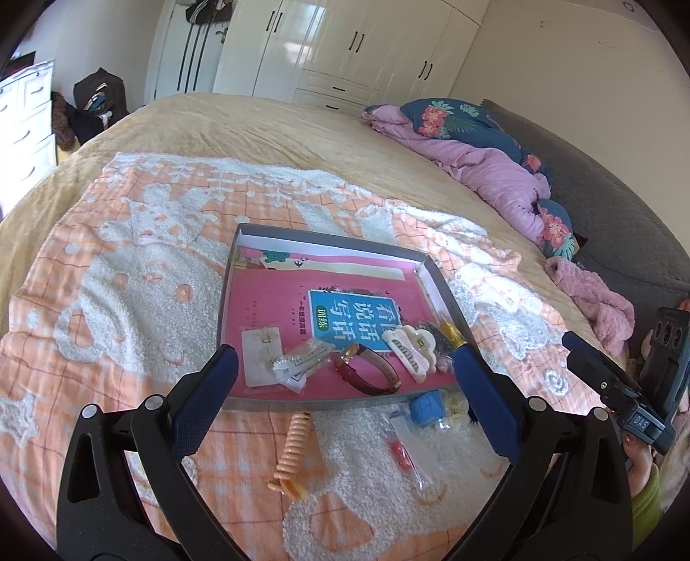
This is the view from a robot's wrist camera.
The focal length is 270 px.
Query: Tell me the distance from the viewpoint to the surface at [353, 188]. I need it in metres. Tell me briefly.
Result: It's roughly 0.545 m from the lens.
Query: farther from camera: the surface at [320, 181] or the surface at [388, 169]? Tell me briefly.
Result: the surface at [388, 169]
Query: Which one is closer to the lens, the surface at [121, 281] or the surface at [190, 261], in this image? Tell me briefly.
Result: The surface at [121, 281] is nearer the lens.
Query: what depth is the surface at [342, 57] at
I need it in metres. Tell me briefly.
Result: I'd say 1.864 m.
